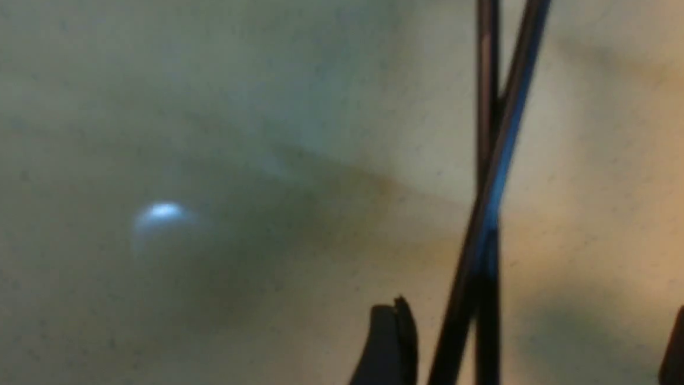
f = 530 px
**I'm wondering how far the spot at (410, 142) is from the spot at (535, 325). (in centimeters) Roughly is fine.**
~8 cm

**How far away from the viewer does the spot at (88, 147) sit? (in centimeters) Roughly is fine.**
~15 cm

**In the actual world, the spot at (232, 246) is how far from the spot at (304, 378)? (in centimeters) Roughly is fine.**
~5 cm

**Am I right that the spot at (410, 142) is closer to the camera than the spot at (657, 342), or not? Answer yes or no.**
yes

**which one is more distant the spot at (535, 325) or the spot at (232, 246)**
the spot at (535, 325)

**Does the spot at (224, 156) sit beyond the 8.8 cm mark from the camera? Answer yes or no.**
yes

